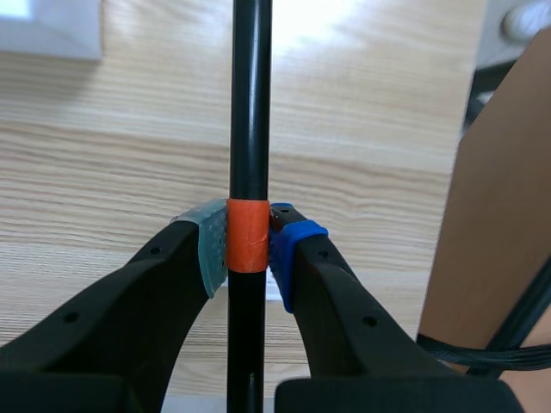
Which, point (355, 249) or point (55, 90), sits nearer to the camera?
point (55, 90)

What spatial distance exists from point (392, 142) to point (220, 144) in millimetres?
130

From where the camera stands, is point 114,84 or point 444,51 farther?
point 444,51

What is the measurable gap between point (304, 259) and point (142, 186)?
0.596ft

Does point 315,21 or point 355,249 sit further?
point 355,249

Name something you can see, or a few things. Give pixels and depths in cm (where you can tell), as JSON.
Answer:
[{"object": "orange tape band", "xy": [248, 224]}, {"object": "black charging rod", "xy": [250, 104], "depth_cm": 10.3}]

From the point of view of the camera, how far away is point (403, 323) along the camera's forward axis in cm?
29.3

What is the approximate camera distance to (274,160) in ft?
0.81

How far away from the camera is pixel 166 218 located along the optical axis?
0.24 m

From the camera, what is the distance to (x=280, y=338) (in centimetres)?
27.7

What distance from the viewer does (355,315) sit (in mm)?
66

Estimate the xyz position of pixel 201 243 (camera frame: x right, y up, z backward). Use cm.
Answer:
(-2.3, -1.1, -9.8)

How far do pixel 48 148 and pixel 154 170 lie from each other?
0.07 m

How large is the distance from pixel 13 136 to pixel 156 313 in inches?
8.38

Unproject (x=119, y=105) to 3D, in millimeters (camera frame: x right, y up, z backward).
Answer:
(-108, 66, -223)

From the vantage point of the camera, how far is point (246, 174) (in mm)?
102

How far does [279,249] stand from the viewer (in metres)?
0.10

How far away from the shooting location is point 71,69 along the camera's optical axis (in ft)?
0.70
